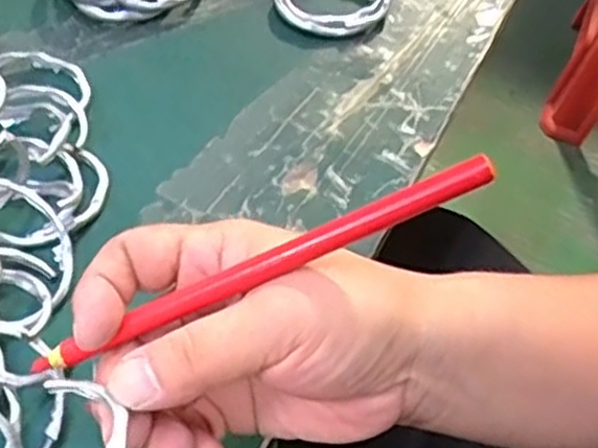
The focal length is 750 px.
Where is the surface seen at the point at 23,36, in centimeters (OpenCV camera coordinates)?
(-15.3, -10.5, 41.5)

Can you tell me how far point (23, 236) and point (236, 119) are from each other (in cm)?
12.0

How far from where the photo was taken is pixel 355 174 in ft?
1.225

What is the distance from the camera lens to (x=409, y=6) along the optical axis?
0.440m

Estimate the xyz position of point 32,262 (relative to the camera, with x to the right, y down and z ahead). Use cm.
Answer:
(-11.7, 1.7, 33.0)

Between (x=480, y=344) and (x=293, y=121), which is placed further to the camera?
(x=293, y=121)

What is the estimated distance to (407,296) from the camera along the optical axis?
246 mm

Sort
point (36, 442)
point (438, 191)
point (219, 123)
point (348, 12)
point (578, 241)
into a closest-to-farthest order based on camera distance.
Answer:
point (438, 191), point (36, 442), point (219, 123), point (348, 12), point (578, 241)

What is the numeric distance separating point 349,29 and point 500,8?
0.097 meters

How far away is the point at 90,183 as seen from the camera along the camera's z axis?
1.187ft

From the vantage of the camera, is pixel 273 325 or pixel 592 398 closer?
pixel 273 325

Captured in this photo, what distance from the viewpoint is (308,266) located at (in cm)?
23.9

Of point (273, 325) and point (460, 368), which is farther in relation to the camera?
point (460, 368)

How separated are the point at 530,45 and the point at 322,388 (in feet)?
4.589

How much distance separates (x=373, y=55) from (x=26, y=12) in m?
0.199

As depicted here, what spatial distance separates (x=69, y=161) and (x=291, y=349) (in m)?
0.186

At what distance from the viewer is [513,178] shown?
128.8 centimetres

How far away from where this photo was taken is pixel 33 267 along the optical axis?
0.330 m

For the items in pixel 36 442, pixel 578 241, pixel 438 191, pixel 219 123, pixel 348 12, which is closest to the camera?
pixel 438 191

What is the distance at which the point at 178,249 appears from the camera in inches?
10.03

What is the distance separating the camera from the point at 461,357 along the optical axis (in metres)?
0.253

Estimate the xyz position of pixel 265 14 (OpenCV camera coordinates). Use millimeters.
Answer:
(-20, -121, 430)
